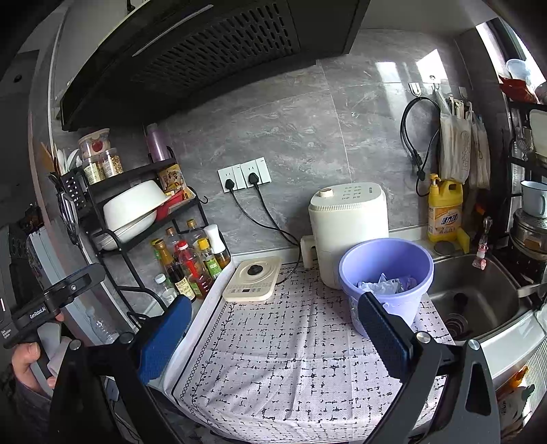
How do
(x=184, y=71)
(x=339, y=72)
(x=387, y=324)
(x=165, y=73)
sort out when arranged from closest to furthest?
(x=387, y=324) → (x=165, y=73) → (x=184, y=71) → (x=339, y=72)

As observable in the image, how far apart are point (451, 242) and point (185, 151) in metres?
1.022

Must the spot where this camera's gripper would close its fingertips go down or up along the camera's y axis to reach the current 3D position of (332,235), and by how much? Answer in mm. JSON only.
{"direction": "up", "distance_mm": 34}

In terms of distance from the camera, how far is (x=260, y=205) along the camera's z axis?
733 mm

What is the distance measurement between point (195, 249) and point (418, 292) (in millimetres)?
715

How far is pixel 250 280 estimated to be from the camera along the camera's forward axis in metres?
0.688

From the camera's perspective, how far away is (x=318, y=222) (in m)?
0.500

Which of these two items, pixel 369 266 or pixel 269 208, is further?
pixel 269 208

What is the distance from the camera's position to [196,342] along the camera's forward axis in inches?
20.13

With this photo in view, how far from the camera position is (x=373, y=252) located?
1.468 feet

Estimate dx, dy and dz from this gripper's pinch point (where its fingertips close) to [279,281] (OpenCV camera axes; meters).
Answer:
(0.019, 0.122, 0.563)

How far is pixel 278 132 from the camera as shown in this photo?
0.611 meters

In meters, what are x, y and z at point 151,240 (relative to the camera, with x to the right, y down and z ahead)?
(-0.457, 0.026, 0.697)

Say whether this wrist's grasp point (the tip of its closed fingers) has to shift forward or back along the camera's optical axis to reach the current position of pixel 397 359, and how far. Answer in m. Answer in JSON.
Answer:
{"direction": "back", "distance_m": 0.067}

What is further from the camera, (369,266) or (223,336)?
(223,336)

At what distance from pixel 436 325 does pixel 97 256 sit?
35.46 inches

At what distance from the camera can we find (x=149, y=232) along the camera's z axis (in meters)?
0.493

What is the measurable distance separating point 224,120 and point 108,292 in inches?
26.37

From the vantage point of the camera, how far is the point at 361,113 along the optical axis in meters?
0.531

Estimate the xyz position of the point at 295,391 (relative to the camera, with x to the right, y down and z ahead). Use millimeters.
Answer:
(43, 308, 326)

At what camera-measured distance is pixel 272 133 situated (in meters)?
0.615

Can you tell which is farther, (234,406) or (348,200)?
(348,200)

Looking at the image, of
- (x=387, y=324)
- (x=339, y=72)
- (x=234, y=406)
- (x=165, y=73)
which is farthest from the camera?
(x=339, y=72)

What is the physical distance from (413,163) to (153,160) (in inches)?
35.40

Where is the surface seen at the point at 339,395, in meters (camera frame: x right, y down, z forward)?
(0.124, 0.301, 0.292)

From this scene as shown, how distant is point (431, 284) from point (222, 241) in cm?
78.4

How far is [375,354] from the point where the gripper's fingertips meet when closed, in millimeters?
372
